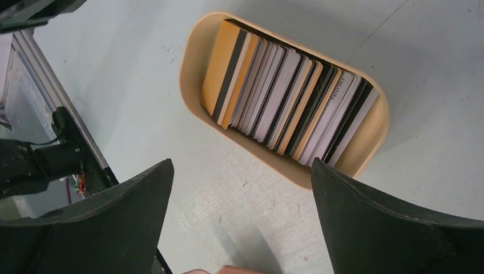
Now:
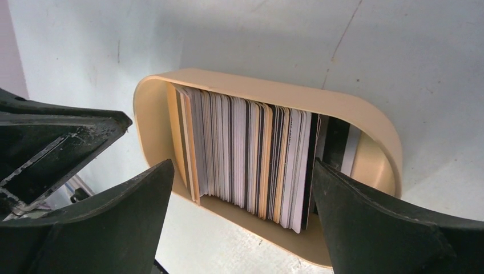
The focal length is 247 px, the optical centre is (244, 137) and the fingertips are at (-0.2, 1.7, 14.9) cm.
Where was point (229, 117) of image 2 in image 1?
[279, 63]
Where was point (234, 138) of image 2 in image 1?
[277, 82]
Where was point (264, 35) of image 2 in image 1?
[317, 14]
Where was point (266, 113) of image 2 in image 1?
[317, 68]
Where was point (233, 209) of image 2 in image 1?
[250, 140]
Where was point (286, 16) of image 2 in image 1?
[339, 5]
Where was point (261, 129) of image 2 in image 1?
[307, 79]
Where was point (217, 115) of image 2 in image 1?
[265, 58]
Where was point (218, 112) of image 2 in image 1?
[267, 56]
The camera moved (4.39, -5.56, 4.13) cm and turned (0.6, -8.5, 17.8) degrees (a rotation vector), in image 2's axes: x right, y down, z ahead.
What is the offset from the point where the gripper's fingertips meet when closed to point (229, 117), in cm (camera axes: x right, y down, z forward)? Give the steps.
In image 1: (279, 63)
Lens distortion: small
With the camera's turn undone = (279, 63) rotated by (-0.6, 8.5, -17.8) degrees = (292, 51)
Parallax in y = 51 - 117 = -66 px
Pixels from centre = 51 - 137 = -86 px
Depth = (focal length * move down - pixels from centre * move ahead) / parallax = (247 * (-5.56) - (-86) * 4.13) / (-66) = (-1373.32 - (-355.18)) / (-66) = -1018.14 / (-66) = 15.4 cm
Right of the camera = (x - centre x) * depth / focal length = (229 - 244) * 15.4 / 247 = -0.9 cm
Down from the camera = (y - centre y) * depth / focal length = (117 - 137) * 15.4 / 247 = -1.2 cm
From the fingertips = (right, down, depth) - fingertips = (-0.9, -1.2, 15.4) - (-0.2, 1.7, 14.9) = (-0.7, -2.9, 0.5) cm
Between the fingers? no
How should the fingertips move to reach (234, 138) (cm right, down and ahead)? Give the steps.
In image 1: (277, 82)
Lens distortion: small
With the camera's turn undone = (277, 82) rotated by (-0.6, 8.5, -17.8) degrees = (296, 70)
Parallax in y = 70 - 138 = -68 px
Pixels from centre = 70 - 137 = -67 px
Depth = (focal length * move down - pixels from centre * move ahead) / parallax = (247 * (-5.56) - (-67) * 4.13) / (-68) = (-1373.32 - (-276.71)) / (-68) = -1096.61 / (-68) = 16.1 cm
Right of the camera = (x - centre x) * depth / focal length = (234 - 244) * 16.1 / 247 = -0.7 cm
Down from the camera = (y - centre y) * depth / focal length = (138 - 137) * 16.1 / 247 = 0.1 cm
From the fingertips = (right, down, depth) - fingertips = (-0.7, 0.1, 16.1) - (-0.2, 1.7, 14.9) = (-0.5, -1.6, 1.2) cm
Between the fingers? no
